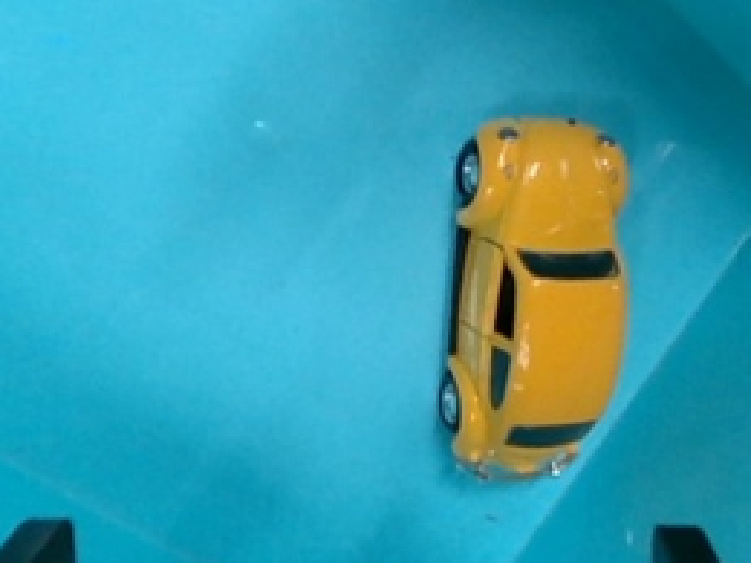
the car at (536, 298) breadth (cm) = 5.0
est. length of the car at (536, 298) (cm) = 10.7
